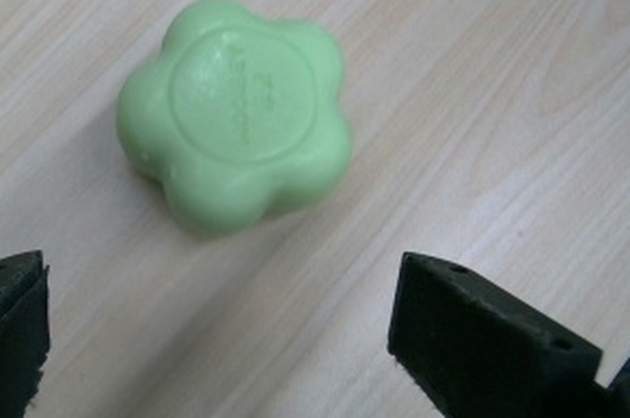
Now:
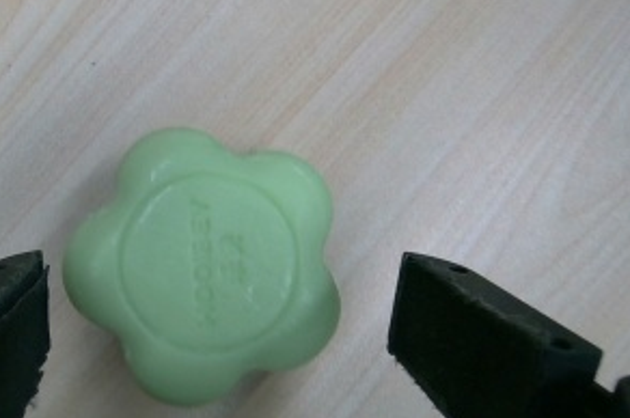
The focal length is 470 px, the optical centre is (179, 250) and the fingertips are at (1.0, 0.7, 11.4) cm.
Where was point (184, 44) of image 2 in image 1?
out of view
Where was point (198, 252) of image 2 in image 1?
[234, 86]
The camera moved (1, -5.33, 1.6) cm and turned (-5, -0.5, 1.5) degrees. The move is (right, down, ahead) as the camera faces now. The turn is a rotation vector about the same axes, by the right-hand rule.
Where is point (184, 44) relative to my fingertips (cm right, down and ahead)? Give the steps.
In image 1: out of view, so can't triangulate
Depth by eye ≈ 14.0 cm
Right of the camera = (x − centre x) × depth / focal length = (184 − 179) × 14.0 / 470 = 0.1 cm
Down from the camera = (y − centre y) × depth / focal length = (44 − 250) × 14.0 / 470 = -6.1 cm
Offset = (right, down, depth) − fingertips = (0.1, -6.1, 14.0) − (1.0, 0.7, 11.4) = (-0.9, -6.8, 2.6) cm
Would closing now pinch that exact spot? no
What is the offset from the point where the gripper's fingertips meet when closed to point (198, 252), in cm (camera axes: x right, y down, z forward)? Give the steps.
In image 1: (234, 86)
Lens distortion: small
With the camera's turn undone = (234, 86) rotated by (5, 0.5, -1.5) degrees = (235, 37)
Shift in y = 37 − 252 = -215 px
Pixels from centre = 37 − 250 = -213 px
Depth = (focal length × move down − pixels from centre × move ahead) / shift = (470 × (-5.33) − (-213) × 1.6) / (-215) = (-2505.1 − (-340.8)) / (-215) = -2164.3 / (-215) = 10.1 cm
Right of the camera = (x − centre x) × depth / focal length = (198 − 179) × 10.1 / 470 = 0.4 cm
Down from the camera = (y − centre y) × depth / focal length = (252 − 250) × 10.1 / 470 = 0.0 cm
Offset = (right, down, depth) − fingertips = (0.4, 0.0, 10.1) − (1.0, 0.7, 11.4) = (-0.6, -0.7, -1.3) cm
Would closing now pinch that exact spot? maybe
